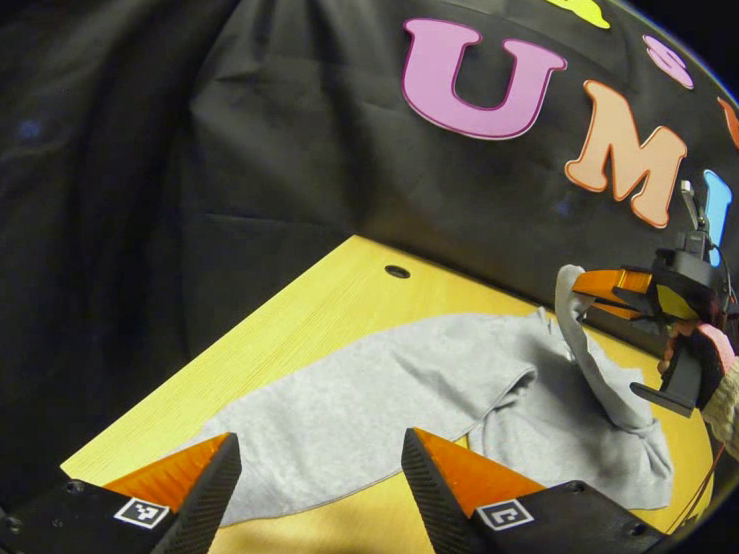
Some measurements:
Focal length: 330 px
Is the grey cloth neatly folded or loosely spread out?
Loosely spread out

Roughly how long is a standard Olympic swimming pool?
An Olympic swimming pool is 50 metres long.

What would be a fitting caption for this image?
Two orange-fingered grippers at work around a grey cloth on a table.

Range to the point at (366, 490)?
Around 197 millimeters

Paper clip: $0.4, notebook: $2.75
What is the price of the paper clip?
$0.4

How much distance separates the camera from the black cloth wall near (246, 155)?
Around 608 millimeters

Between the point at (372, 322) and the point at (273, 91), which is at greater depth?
The point at (273, 91)

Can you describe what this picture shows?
A gripper with orange fingers faces a wooden table with a grey cloth on it, while a second hand-held gripper lifts part of the cloth in front of a black backdrop with colourful letters.

